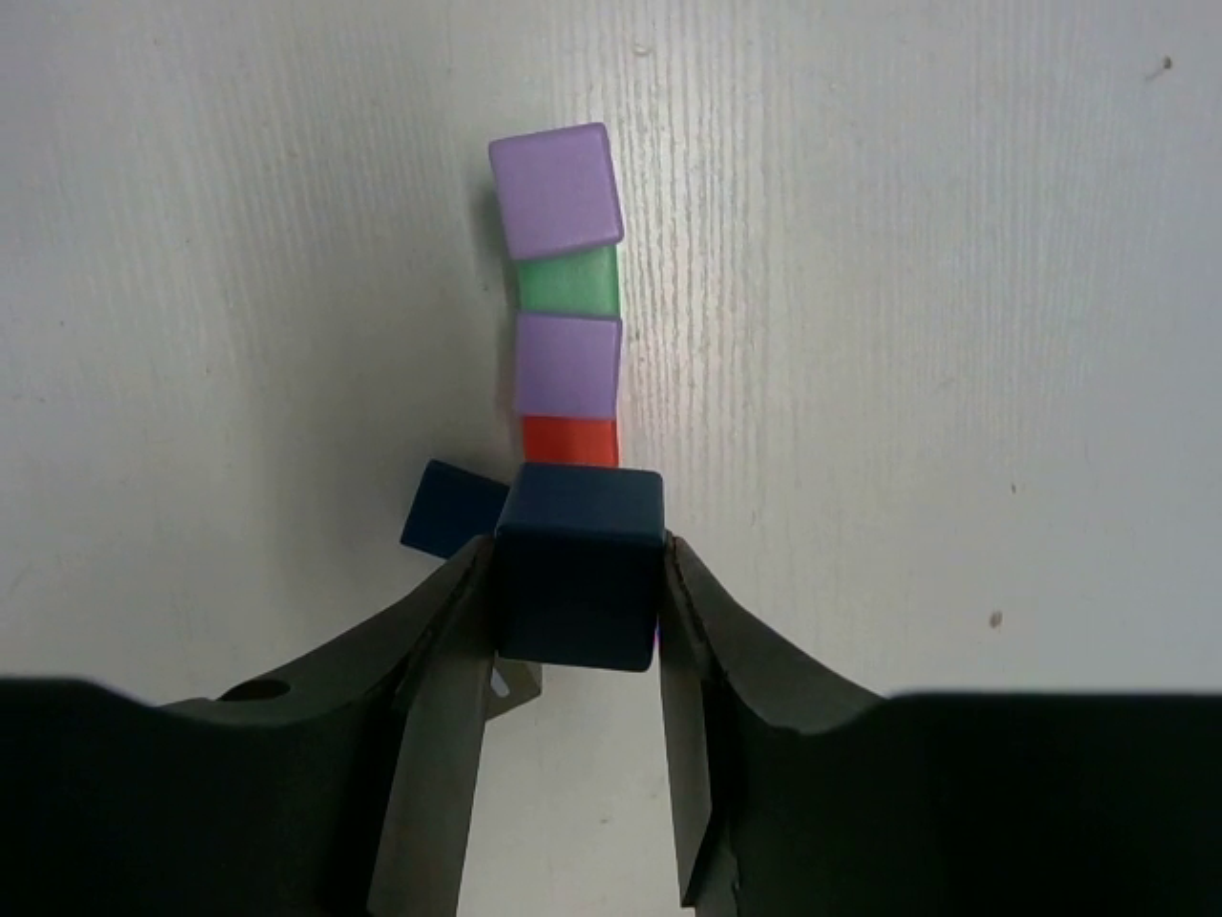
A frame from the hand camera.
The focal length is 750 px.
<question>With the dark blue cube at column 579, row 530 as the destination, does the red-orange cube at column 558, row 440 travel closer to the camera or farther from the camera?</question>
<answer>closer</answer>
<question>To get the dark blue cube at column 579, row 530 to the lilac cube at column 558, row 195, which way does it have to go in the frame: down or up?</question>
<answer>up</answer>
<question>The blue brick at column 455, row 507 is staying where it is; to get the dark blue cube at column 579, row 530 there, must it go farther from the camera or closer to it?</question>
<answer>farther</answer>
